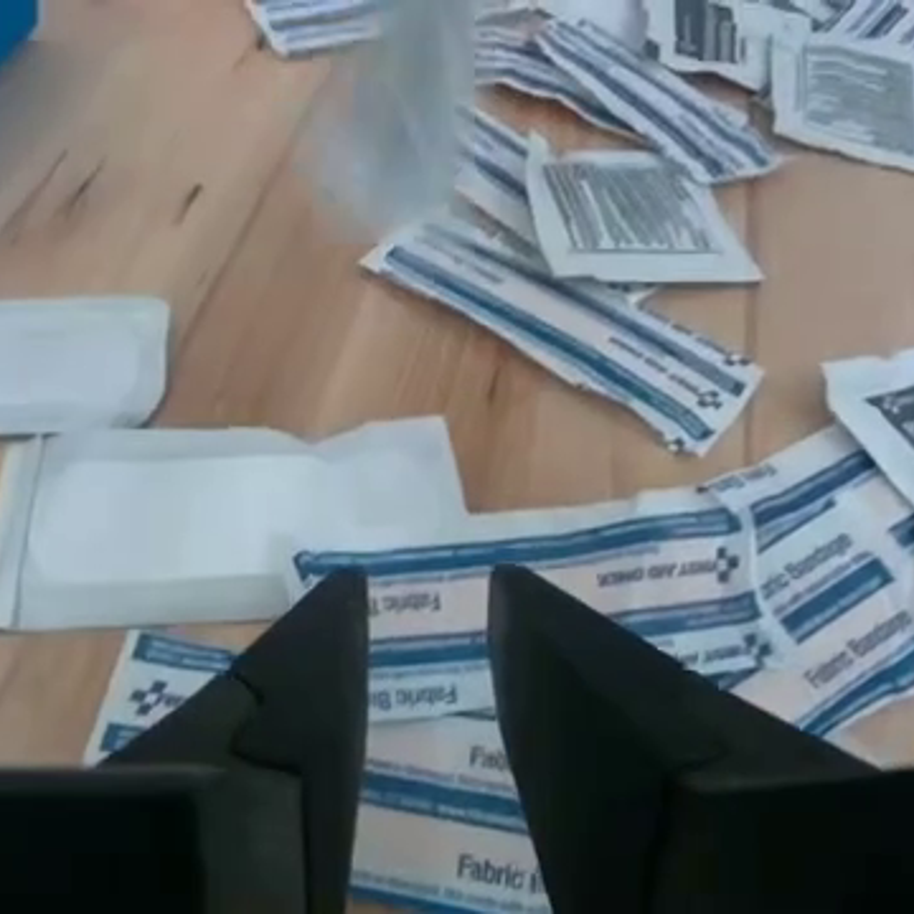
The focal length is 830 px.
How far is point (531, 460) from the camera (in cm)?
16.8
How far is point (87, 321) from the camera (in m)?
0.178
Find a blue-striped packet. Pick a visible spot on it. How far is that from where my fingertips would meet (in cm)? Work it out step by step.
Where the fingertips would meet: pixel (434, 608), depth ≈ 11.0 cm
Blue-striped packet: pixel (615, 351), depth ≈ 18.5 cm
Forward = object depth − fingertip depth = 18.5 − 11.0 = 7.5 cm
Right of the fingertips ≈ 4.8 cm
Down from the fingertips ≈ -4.5 cm
Straight-line distance = √(forward² + right² + down²) = √(7.5² + 4.8² + (-4.5)²) = 10.0 cm
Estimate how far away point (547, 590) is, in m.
0.097
